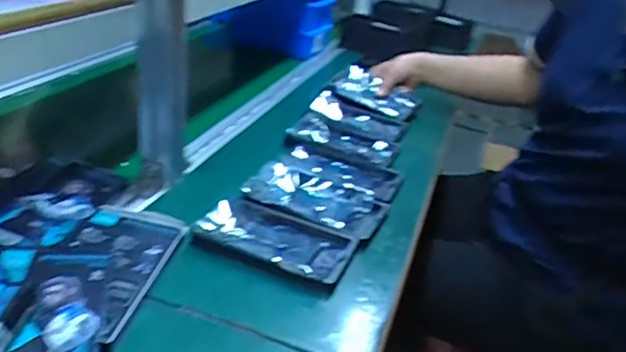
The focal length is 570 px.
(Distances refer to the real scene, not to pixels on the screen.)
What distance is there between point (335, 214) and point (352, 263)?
94 millimetres

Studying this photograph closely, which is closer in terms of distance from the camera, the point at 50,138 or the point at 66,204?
the point at 66,204

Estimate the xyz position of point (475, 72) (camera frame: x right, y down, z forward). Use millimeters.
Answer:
(335, -212, 1167)

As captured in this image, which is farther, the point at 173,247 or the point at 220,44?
the point at 220,44

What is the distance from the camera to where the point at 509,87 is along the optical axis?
1.08 m

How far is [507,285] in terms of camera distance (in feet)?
2.71

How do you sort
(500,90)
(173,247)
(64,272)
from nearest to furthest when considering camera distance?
(64,272)
(173,247)
(500,90)

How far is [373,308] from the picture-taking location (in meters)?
0.54

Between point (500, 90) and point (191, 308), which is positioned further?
point (500, 90)

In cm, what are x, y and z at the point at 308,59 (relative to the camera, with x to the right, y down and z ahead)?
(-1.1, -26.6, 129.7)

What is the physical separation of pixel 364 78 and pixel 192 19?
55.5 centimetres

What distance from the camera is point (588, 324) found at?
0.81 meters

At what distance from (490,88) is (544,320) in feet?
1.70

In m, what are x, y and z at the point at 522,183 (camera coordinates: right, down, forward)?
(0.332, 0.012, 0.900)

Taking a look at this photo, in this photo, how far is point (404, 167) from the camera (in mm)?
815

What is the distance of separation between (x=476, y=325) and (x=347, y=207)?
1.071 feet

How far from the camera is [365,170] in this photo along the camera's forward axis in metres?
0.80

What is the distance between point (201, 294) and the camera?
533mm

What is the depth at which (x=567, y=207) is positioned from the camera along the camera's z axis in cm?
78.4

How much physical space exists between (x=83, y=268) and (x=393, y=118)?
0.62 m

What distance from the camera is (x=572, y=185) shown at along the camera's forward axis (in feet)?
2.54

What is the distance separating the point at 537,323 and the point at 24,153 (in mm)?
1147

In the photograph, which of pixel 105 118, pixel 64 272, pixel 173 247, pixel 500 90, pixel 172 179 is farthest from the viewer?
pixel 105 118
